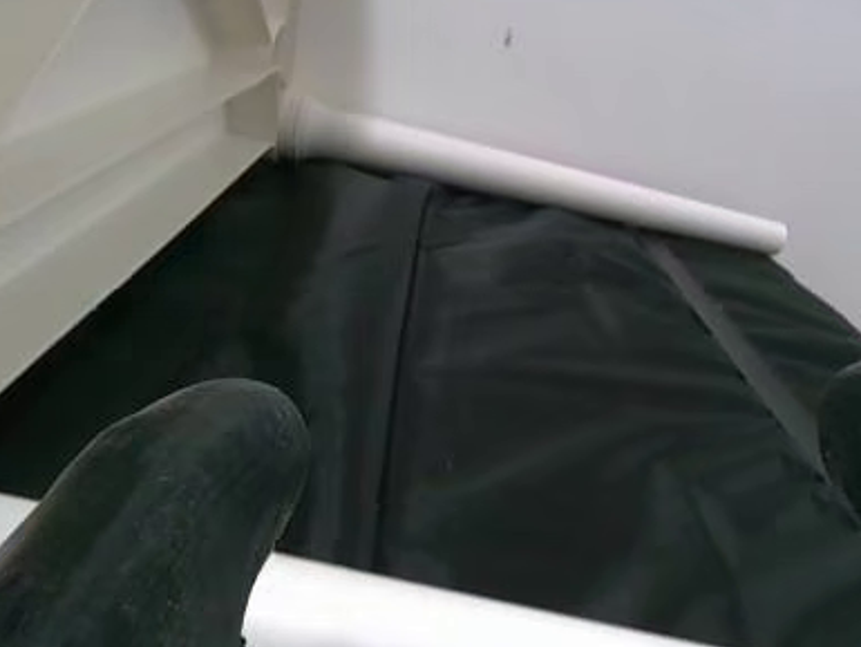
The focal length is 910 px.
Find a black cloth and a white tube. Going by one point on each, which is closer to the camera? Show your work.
Black cloth: at (537, 435), depth ≈ 32.9 cm
White tube: at (314, 133), depth ≈ 60.5 cm
Depths: 32.9 < 60.5
Closer to the camera: black cloth
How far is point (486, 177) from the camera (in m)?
0.611
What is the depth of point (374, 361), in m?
0.339
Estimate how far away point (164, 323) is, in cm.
32.5
